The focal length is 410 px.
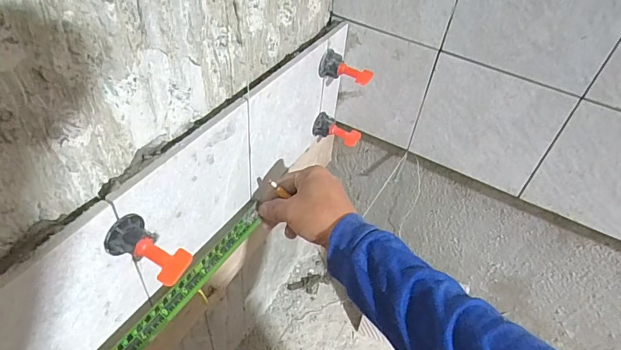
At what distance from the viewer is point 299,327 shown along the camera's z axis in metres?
0.77

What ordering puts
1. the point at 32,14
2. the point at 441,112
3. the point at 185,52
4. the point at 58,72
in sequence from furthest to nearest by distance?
the point at 441,112, the point at 185,52, the point at 58,72, the point at 32,14

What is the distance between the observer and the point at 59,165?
0.26 metres

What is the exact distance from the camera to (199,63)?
1.086 ft

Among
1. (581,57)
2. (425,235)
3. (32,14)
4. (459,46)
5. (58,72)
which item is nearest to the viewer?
(32,14)

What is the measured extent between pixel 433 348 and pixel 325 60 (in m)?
0.32

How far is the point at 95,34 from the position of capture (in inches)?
9.52

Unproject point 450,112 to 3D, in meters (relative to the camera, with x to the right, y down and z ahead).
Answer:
(0.170, -0.075, 0.503)

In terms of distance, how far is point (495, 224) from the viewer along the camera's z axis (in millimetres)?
594

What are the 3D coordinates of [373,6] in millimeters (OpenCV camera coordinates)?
(72, -192, 472)

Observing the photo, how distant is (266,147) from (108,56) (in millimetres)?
214

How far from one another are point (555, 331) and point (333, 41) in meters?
0.56

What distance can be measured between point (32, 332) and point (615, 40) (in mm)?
514

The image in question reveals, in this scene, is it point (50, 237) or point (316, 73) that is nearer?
point (50, 237)

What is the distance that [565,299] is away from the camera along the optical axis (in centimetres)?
60.9

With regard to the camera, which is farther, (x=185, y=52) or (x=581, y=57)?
(x=581, y=57)

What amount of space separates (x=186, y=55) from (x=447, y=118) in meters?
0.33

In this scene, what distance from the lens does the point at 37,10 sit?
8.17 inches

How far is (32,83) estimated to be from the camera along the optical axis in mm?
221

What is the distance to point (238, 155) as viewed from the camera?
40.2 cm

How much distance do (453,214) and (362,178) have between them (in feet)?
0.50

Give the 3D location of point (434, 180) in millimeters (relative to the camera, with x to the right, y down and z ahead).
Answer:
(180, 8, 605)

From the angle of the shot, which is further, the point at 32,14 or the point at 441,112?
the point at 441,112
